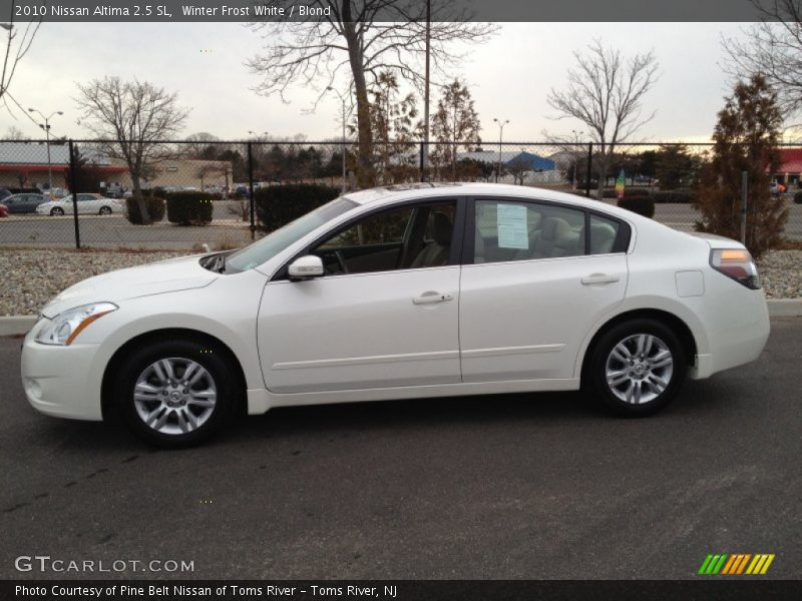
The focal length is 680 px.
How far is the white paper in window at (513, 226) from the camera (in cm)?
459.8
